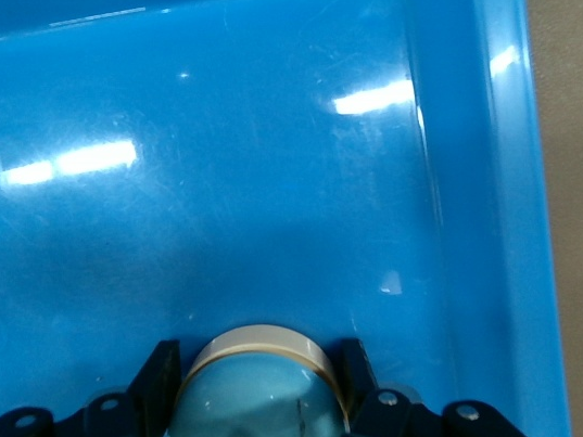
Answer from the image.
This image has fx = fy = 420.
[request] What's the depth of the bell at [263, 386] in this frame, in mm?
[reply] Roughly 127 mm from the viewpoint.
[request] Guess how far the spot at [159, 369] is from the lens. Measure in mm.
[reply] Close to 133 mm.
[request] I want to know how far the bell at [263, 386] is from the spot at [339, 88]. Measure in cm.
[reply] It comes to 9.9 cm.
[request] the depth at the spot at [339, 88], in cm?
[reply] 14.2 cm, roughly.
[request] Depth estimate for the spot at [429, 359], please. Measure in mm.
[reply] It's 151 mm away.
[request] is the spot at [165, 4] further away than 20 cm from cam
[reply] No
